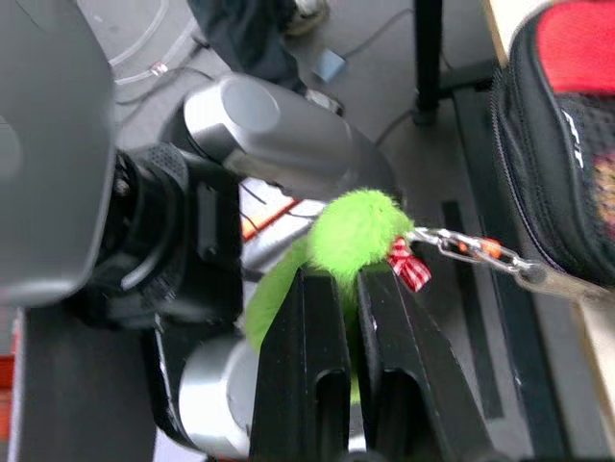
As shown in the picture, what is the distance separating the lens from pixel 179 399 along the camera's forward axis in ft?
0.755

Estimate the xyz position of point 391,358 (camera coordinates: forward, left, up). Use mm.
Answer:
(63, -15, -21)

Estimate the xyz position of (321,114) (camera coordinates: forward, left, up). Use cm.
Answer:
(35.1, -1.8, 10.8)

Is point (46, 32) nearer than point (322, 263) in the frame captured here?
No

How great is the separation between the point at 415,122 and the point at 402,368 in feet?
3.680

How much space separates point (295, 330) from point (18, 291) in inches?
4.24

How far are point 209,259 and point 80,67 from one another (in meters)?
0.103

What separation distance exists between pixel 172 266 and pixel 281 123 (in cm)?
16.5

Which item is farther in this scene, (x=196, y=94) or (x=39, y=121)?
(x=196, y=94)

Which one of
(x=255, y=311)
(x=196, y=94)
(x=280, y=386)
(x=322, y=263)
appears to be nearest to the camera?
(x=280, y=386)

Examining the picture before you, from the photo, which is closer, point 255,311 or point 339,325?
point 339,325

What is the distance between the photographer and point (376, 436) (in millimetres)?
67

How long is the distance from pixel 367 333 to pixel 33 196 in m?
0.112

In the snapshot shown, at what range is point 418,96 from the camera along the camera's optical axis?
3.099 feet

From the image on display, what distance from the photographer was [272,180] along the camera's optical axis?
1.120 ft

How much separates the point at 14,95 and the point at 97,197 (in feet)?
0.131

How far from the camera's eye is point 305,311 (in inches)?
2.81

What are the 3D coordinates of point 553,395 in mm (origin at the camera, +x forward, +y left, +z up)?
(760, -510, -334)

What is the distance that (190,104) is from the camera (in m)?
0.284

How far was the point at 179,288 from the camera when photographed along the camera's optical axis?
18.5 centimetres

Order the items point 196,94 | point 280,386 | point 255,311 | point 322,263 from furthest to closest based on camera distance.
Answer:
point 196,94, point 255,311, point 322,263, point 280,386

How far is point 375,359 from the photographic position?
0.214 feet

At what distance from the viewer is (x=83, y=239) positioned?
0.438 ft
